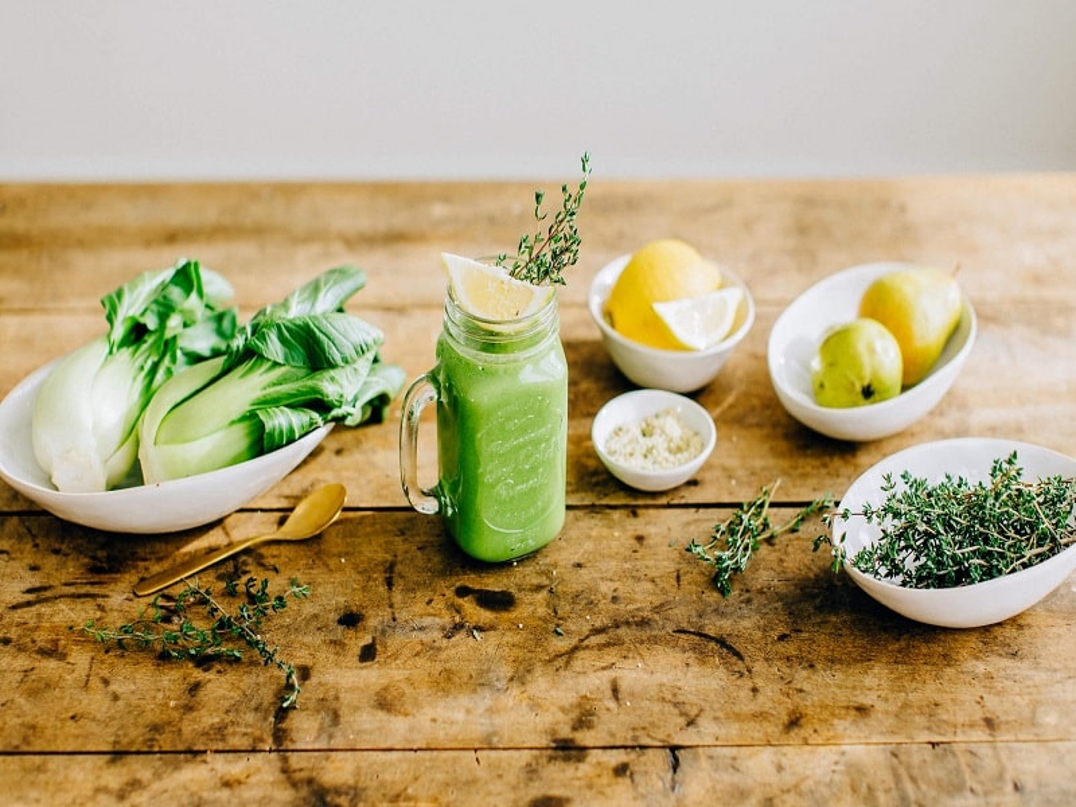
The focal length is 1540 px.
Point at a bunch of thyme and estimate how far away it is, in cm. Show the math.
Position in the image: (217, 634)
Edges: (82, 626), (308, 596)
Span in pixels = sqrt((308 - 82)^2 + (626 - 596)^2) = 228 px
Real span: about 11.5 cm
Depth = focal length * real span / span in pixels = 1540 * 11.5 / 228 = 77.7 cm
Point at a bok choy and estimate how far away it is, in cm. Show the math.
Position in the image: (271, 385)
Edges: (141, 460), (373, 326)
Span in pixels = sqrt((373 - 141)^2 + (460 - 326)^2) = 268 px
Real span: about 14.4 cm
Depth = focal length * real span / span in pixels = 1540 * 14.4 / 268 = 82.7 cm
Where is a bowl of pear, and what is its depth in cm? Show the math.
Position in the image: (861, 355)
Edges: (778, 396), (969, 301)
Span in pixels = sqrt((969 - 778)^2 + (396 - 301)^2) = 213 px
Real span: about 12.4 cm
Depth = focal length * real span / span in pixels = 1540 * 12.4 / 213 = 89.7 cm
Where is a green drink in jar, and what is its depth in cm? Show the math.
Position in the image: (494, 427)
Edges: (475, 271), (488, 558)
Span in pixels = sqrt((488 - 475)^2 + (558 - 271)^2) = 287 px
Real span: about 14.4 cm
Depth = focal length * real span / span in pixels = 1540 * 14.4 / 287 = 77.3 cm
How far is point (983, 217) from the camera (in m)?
1.066
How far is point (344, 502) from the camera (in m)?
0.851
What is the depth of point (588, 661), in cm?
76.6
